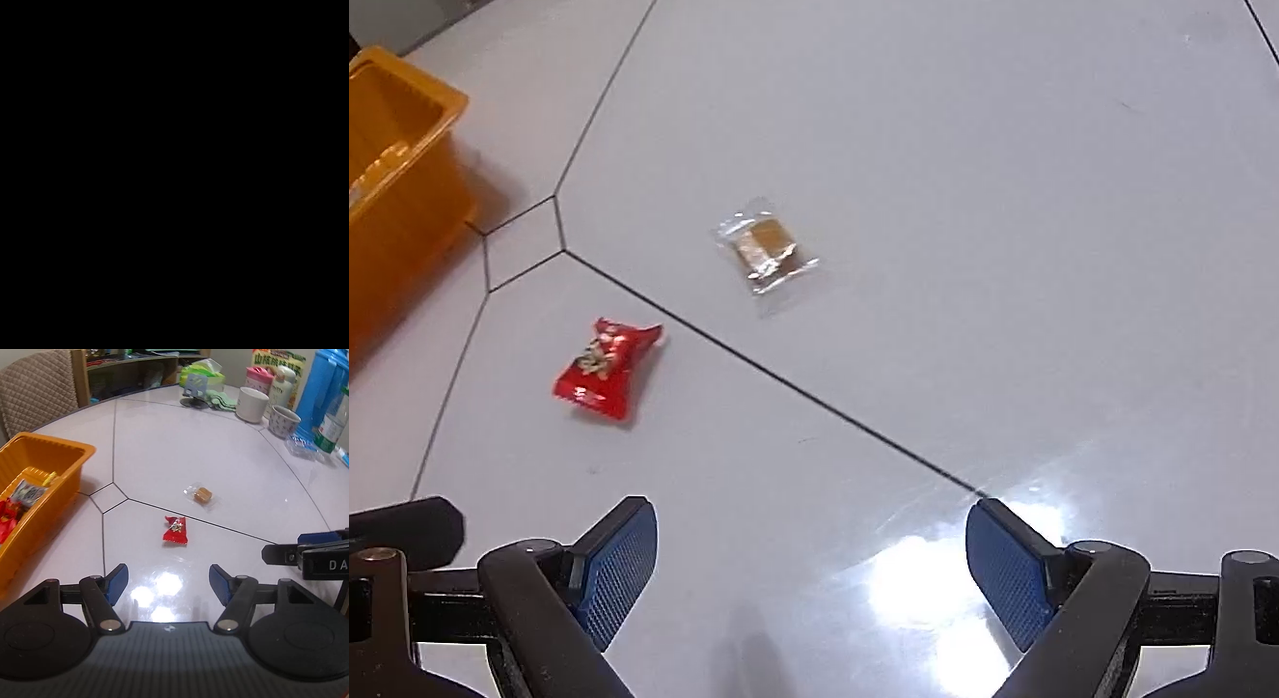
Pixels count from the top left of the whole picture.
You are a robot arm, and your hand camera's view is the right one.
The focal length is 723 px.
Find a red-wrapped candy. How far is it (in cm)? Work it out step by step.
Position in the image: (603, 369)
Edge pixels: (587, 411), (622, 323)
Span in the image = sqrt((622 - 587)**2 + (411 - 323)**2) = 95 px
True span ~ 3.6 cm
Depth = focal length * true span / span in the image = 723 * 3.6 / 95 = 27.4 cm
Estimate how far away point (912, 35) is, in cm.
35.1
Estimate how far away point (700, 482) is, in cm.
24.5
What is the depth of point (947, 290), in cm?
26.0
